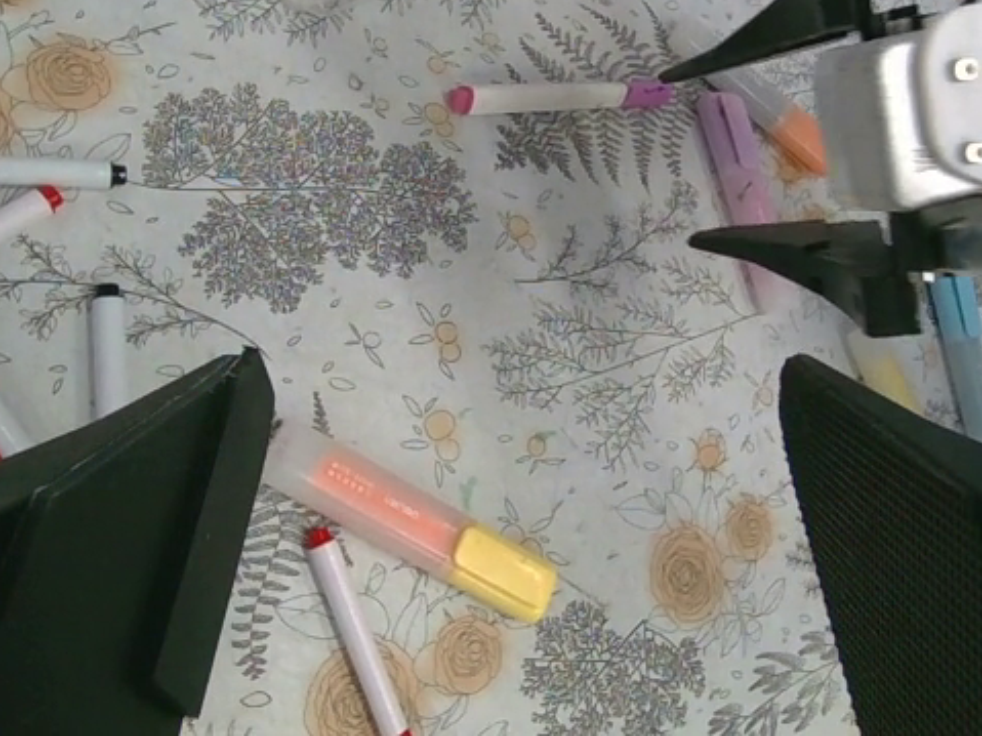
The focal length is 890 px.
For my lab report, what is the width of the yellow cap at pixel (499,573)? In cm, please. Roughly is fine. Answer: 2 cm
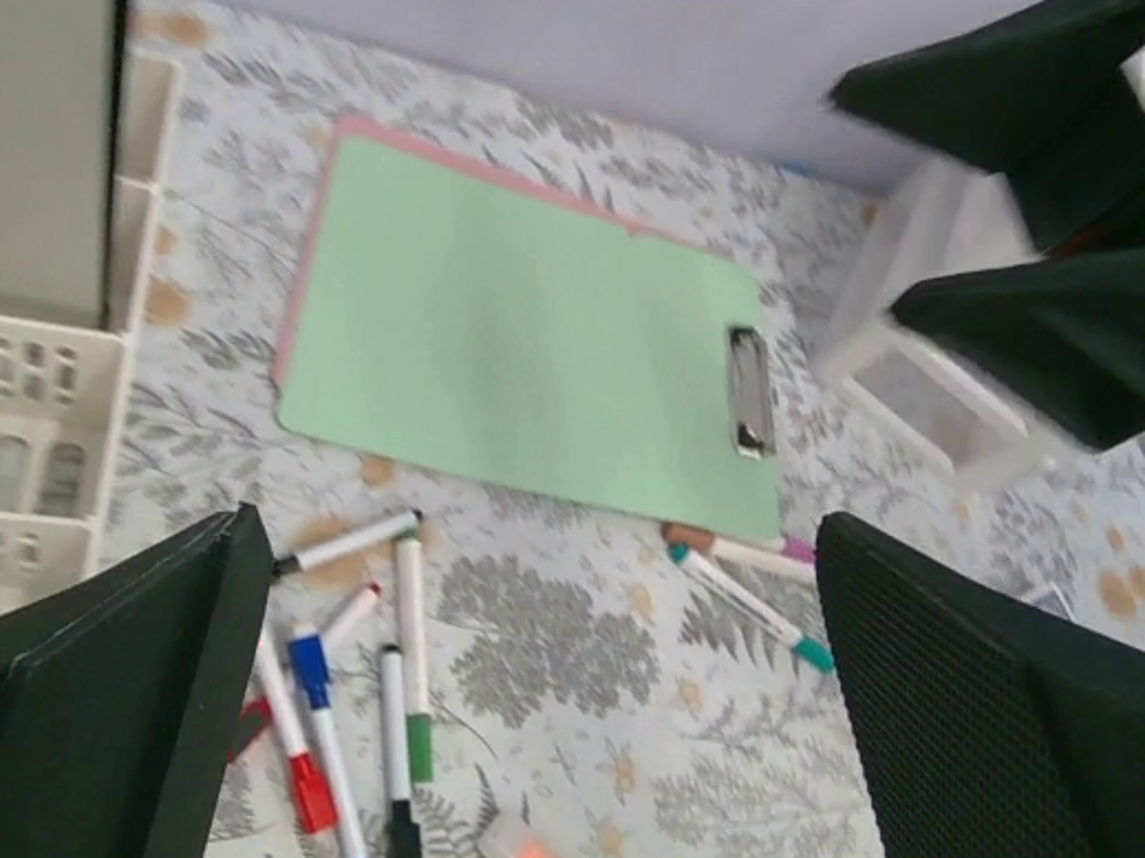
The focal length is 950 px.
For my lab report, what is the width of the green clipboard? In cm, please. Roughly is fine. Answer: 30 cm
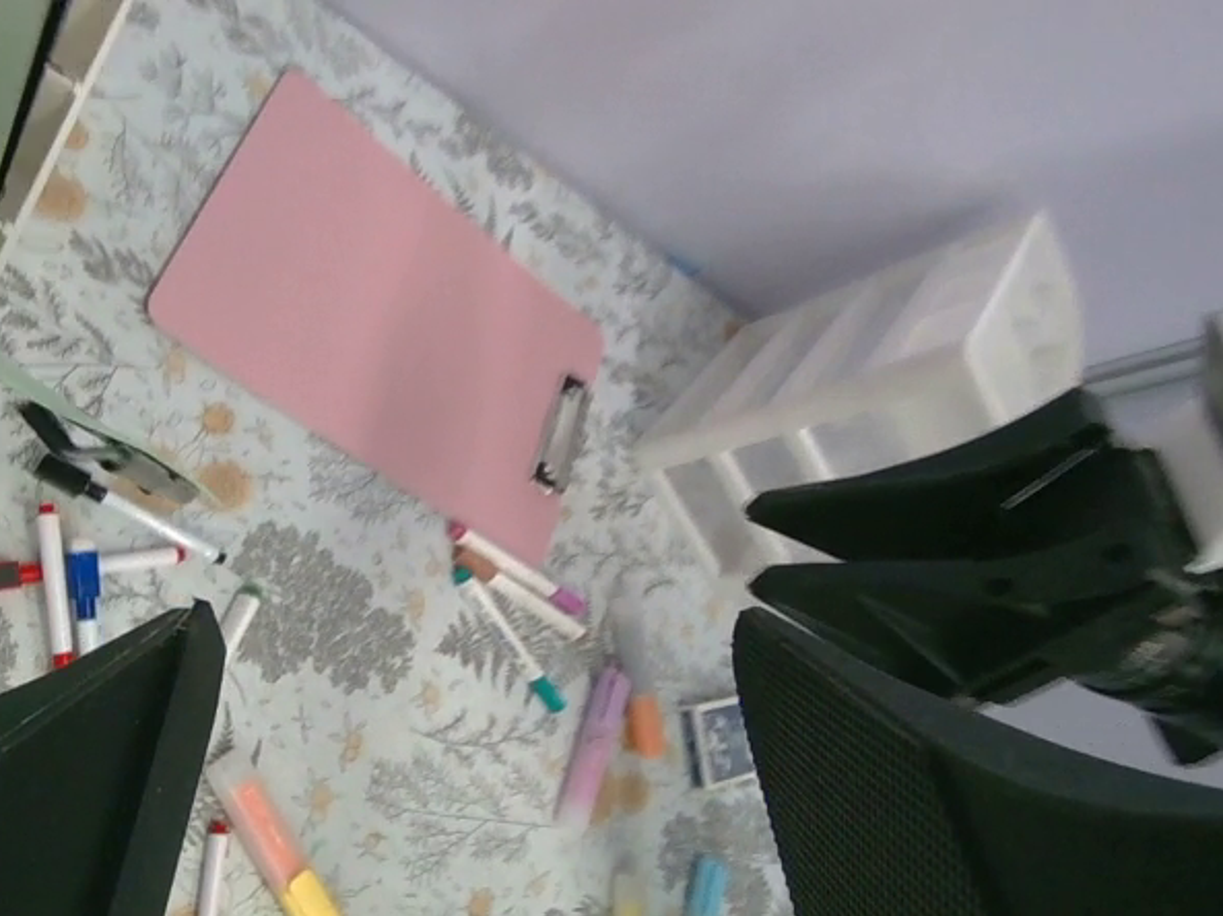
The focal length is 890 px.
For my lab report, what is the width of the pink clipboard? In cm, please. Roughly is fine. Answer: 28 cm
